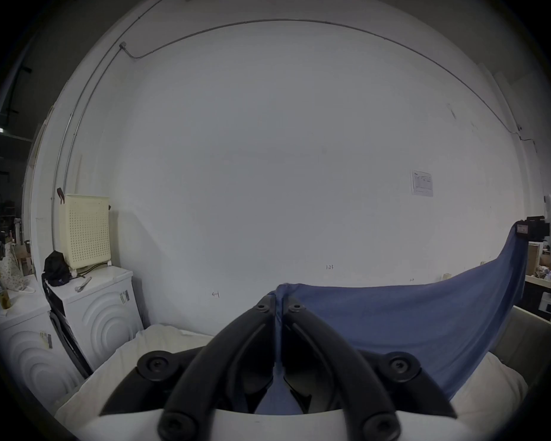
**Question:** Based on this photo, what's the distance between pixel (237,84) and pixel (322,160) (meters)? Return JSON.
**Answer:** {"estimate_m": 0.768}

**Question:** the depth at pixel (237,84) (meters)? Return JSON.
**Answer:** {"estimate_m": 0.867}

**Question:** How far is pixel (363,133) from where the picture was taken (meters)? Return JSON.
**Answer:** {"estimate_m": 0.843}

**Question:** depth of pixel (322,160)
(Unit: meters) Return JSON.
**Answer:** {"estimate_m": 0.861}

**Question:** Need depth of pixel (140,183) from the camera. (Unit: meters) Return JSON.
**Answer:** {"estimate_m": 0.922}

